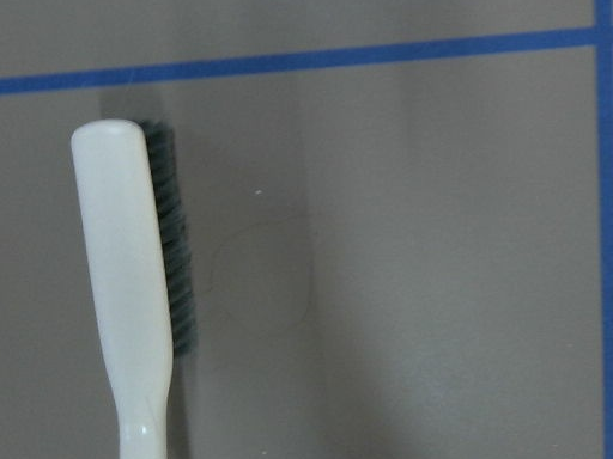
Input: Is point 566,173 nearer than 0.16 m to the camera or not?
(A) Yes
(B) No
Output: B
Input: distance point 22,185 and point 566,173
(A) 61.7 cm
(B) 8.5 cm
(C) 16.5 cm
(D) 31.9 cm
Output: D
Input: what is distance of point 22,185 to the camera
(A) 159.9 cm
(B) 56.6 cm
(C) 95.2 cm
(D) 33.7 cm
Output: D
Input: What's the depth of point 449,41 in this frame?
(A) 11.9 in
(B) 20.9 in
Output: A
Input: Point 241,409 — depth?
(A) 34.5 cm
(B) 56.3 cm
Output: A
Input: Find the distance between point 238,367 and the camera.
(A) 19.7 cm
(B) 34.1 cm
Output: B
